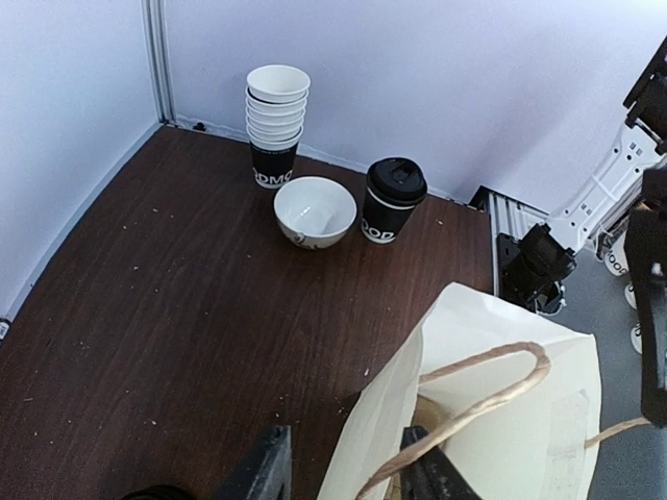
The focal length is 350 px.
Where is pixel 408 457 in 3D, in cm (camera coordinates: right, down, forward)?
(1.5, 4.7, 7.4)

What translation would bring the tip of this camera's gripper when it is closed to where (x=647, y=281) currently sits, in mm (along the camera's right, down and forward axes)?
(119, -45, 9)

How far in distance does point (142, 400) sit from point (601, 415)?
683 millimetres

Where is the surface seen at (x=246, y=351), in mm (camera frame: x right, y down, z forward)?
(-121, 114, 420)

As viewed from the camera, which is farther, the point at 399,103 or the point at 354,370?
the point at 399,103

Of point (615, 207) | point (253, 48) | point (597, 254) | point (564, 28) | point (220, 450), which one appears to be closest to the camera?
point (220, 450)

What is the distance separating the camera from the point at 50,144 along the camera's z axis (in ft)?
1.287

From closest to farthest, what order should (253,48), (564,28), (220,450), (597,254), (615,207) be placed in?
(220,450) < (564,28) < (253,48) < (615,207) < (597,254)

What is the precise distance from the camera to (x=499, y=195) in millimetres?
687

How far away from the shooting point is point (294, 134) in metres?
0.501

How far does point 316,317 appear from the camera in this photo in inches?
18.25

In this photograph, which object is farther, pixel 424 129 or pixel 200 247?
pixel 424 129

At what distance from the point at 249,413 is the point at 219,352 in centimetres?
8.6

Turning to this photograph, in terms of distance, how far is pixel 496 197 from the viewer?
681 mm

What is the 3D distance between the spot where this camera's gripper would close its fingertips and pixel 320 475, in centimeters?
32.1

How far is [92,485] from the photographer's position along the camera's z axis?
0.280 meters

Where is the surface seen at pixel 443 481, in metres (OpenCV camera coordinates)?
(0.021, 0.047, 0.062)

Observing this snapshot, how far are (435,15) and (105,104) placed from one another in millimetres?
576

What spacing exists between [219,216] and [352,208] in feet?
0.698

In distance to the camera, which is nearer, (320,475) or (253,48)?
(320,475)

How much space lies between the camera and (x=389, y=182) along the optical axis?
45.8 cm

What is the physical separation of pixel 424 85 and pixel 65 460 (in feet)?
2.521

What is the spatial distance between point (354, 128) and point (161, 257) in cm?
42.0

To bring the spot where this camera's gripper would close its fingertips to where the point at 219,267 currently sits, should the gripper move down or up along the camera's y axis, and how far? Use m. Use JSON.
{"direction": "up", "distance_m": 0.044}

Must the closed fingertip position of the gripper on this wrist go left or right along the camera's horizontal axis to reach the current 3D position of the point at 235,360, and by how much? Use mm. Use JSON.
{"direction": "left", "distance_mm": 135}

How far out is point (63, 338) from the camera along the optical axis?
14.57 inches

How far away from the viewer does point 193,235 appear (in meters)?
0.502
